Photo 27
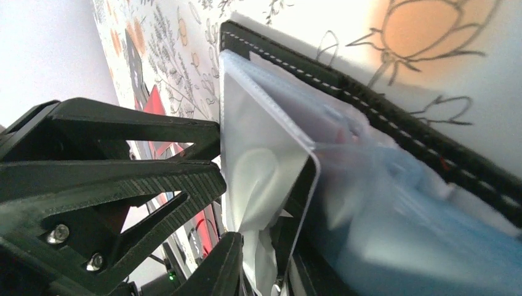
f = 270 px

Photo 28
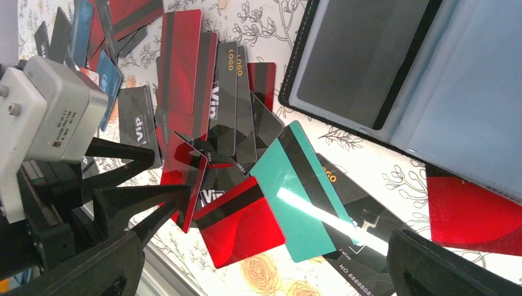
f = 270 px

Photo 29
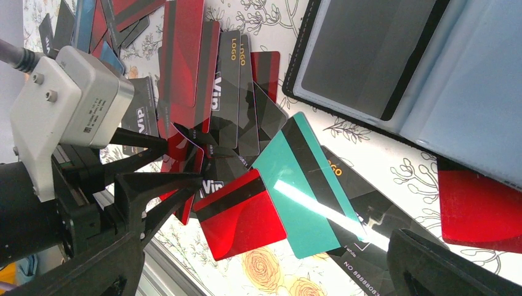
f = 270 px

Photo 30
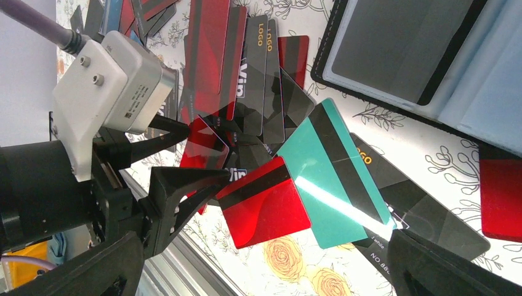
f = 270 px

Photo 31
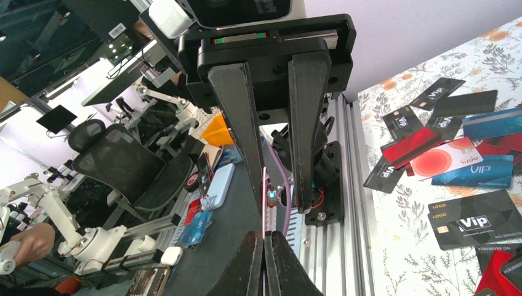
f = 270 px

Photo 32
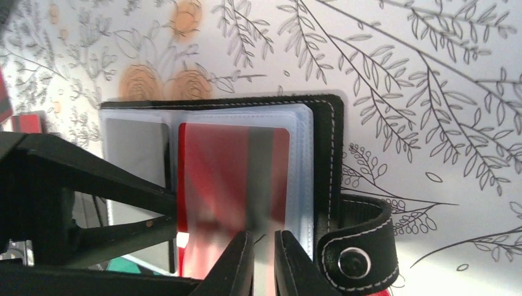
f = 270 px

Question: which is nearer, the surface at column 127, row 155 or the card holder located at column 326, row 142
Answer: The card holder located at column 326, row 142 is nearer the lens.

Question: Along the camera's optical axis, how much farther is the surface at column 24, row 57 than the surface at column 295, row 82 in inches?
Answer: The gap is 4.0 in.

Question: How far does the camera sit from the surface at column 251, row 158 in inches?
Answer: 4.6 in.

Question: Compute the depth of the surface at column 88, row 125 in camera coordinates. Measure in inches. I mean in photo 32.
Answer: It's roughly 7.4 in from the lens.

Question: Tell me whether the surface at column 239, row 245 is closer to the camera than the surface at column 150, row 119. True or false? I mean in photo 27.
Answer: True.

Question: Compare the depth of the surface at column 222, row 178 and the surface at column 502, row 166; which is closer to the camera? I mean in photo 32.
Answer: The surface at column 502, row 166.

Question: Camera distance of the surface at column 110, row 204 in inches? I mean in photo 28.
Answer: I'd say 5.9 in.

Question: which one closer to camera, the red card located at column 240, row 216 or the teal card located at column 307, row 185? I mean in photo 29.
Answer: Going with the teal card.

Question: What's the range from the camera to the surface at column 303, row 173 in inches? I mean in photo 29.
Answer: 6.7 in from the camera.

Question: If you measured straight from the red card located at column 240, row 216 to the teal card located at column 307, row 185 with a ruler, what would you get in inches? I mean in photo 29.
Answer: That's roughly 2.6 in.

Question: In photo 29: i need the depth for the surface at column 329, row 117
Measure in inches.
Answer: About 6.2 in from the camera.

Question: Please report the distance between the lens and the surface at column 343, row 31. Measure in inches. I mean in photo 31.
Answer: Close to 5.9 in.

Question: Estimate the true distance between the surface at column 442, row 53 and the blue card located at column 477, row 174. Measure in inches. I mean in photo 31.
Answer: Estimated: 15.3 in.

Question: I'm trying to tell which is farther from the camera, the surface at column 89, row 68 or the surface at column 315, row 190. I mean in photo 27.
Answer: It's the surface at column 89, row 68.

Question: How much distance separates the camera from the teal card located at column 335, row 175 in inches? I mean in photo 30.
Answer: The depth is 6.5 in.

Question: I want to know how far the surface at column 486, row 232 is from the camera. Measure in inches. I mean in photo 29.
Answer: 4.7 in from the camera.

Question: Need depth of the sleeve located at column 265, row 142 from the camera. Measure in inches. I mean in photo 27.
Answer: About 3.4 in.

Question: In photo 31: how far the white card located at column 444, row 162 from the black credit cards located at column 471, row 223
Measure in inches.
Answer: The distance is about 4.1 in.

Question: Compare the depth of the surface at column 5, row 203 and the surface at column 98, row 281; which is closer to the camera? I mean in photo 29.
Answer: The closer one is the surface at column 98, row 281.

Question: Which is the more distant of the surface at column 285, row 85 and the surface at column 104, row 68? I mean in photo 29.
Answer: Probably the surface at column 285, row 85.

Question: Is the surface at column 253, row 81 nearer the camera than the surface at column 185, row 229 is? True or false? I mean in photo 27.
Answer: True.

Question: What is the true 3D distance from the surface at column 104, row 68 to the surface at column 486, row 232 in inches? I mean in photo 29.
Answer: Estimated: 8.0 in.

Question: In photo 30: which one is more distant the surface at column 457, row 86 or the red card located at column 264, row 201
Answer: That's the red card located at column 264, row 201.

